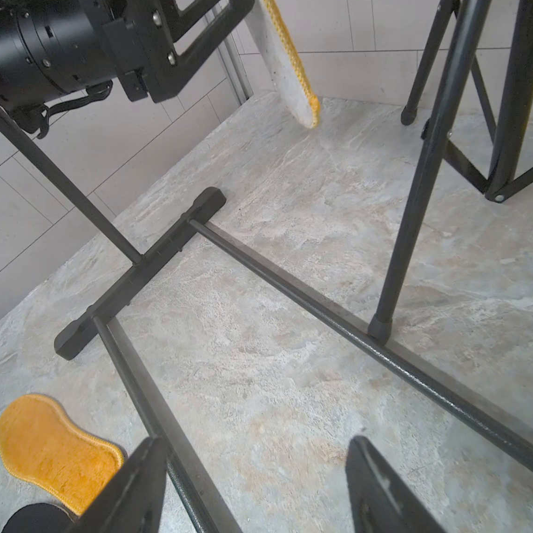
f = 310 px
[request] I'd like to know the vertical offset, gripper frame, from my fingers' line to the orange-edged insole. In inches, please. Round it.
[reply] Down 9 inches
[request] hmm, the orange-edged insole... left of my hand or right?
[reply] Left
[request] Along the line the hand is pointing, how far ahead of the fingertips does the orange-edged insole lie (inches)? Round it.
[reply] Roughly 6 inches
